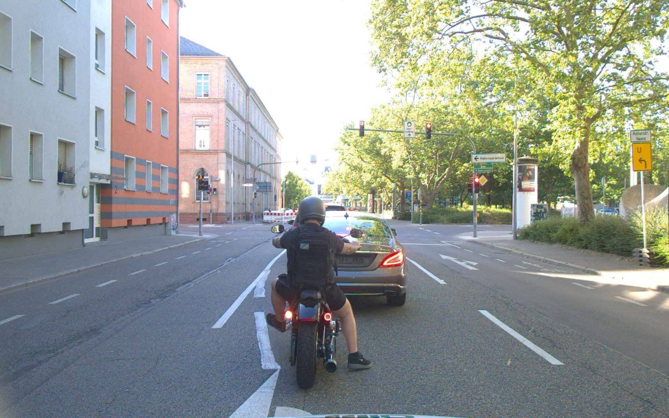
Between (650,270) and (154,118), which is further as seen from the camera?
(154,118)

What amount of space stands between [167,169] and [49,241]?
1254cm

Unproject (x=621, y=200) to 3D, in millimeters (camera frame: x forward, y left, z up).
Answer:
(18349, -9181, 173)

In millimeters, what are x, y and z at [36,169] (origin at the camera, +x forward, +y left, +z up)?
(16516, 8911, 1016)

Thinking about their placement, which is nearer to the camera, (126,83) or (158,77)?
(126,83)

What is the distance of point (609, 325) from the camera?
7596 mm

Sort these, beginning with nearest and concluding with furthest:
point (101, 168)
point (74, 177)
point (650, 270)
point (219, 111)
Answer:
point (650, 270) → point (74, 177) → point (101, 168) → point (219, 111)

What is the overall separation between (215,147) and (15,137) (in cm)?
3328

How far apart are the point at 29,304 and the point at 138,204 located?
1614 centimetres

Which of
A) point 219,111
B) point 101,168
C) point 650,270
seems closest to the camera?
point 650,270

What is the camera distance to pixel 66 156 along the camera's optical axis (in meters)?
18.6

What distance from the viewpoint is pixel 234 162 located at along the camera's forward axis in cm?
5302

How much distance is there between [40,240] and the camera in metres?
16.8

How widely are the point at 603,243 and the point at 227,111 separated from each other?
37.3 m

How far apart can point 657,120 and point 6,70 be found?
835 inches

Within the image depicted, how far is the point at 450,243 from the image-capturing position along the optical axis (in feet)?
82.6

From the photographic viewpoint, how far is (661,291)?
1119 cm

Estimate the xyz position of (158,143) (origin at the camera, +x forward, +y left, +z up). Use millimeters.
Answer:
(27731, 8932, 2906)

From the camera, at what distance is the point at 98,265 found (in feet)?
48.6

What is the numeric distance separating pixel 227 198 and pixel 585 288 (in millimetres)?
42103

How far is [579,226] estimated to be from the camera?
67.9ft

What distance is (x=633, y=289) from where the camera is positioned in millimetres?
11286
